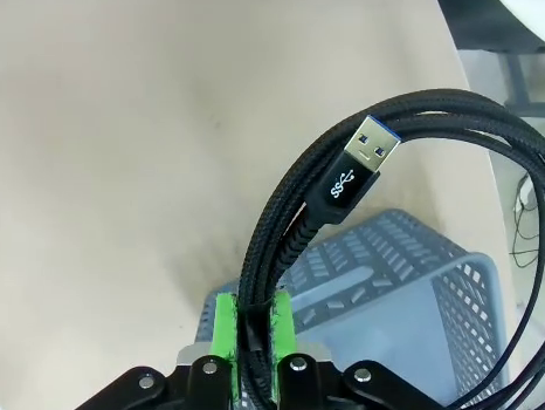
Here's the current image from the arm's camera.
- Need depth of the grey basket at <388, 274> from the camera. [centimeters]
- Around 25.3 cm.
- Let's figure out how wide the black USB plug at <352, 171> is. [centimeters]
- About 1.3 cm across.
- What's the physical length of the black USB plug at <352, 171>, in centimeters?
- I make the black USB plug at <352, 171> about 3.3 cm.
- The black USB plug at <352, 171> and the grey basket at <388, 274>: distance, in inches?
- roughly 6.3 in
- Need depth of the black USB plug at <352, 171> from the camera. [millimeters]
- I'd say 114 mm.
